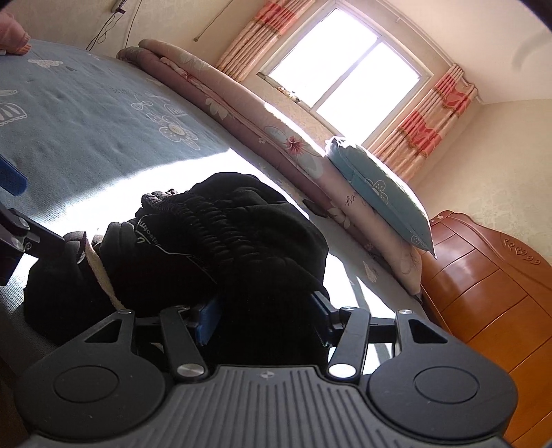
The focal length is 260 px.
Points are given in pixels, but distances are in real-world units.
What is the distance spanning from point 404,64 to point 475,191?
1671mm

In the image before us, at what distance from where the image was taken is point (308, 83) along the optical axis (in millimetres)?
2376

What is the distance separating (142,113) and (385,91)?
265.5 cm

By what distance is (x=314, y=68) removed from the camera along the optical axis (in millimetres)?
2302

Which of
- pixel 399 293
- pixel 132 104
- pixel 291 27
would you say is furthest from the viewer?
pixel 291 27

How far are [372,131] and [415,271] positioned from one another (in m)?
1.887

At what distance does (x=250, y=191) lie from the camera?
6.96 inches

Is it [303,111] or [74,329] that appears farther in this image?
[303,111]

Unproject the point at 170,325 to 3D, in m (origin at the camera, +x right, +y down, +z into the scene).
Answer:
(-0.033, 0.030, 0.080)

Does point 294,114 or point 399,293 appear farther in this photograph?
point 294,114

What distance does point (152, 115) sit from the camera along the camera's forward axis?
0.566 meters

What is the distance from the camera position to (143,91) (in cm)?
66.8

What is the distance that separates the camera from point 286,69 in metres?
2.349

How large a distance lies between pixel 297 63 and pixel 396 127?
124.7 cm

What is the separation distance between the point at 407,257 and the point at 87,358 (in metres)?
1.244

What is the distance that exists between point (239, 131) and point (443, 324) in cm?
123.6

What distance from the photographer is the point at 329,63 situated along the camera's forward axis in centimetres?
225.1

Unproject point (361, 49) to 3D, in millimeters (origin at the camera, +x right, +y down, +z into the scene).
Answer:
(1015, -2039, 2112)

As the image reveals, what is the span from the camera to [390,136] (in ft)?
7.143

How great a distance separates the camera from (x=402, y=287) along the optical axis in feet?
3.519

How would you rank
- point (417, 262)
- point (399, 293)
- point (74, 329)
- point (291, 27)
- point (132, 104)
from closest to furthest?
point (74, 329) → point (132, 104) → point (399, 293) → point (417, 262) → point (291, 27)

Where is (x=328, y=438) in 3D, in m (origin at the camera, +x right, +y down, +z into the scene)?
(0.011, 0.038, 0.037)

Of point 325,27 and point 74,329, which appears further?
point 325,27
